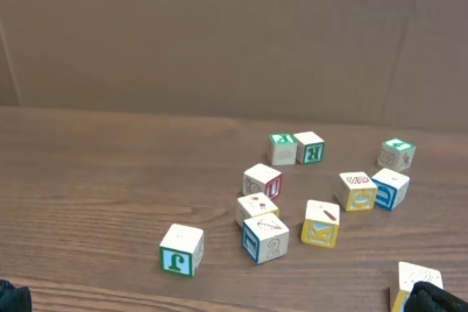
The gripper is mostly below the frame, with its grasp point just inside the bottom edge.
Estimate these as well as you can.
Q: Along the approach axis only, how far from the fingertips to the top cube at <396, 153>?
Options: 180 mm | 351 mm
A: 351 mm
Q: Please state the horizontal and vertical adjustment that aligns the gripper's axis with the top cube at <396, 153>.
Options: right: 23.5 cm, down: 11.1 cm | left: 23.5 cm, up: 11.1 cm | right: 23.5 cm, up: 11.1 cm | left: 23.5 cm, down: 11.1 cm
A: right: 23.5 cm, down: 11.1 cm
